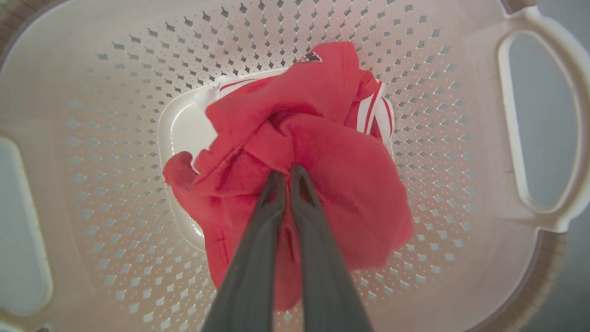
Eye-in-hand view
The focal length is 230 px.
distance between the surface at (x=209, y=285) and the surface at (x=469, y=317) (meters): 0.200
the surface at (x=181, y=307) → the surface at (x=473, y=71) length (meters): 0.277
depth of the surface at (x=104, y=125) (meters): 0.169
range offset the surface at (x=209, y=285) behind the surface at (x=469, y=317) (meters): 0.075
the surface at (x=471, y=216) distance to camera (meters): 0.166
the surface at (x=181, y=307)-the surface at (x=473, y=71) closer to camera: surface at (x=473, y=71)
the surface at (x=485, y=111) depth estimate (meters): 0.149
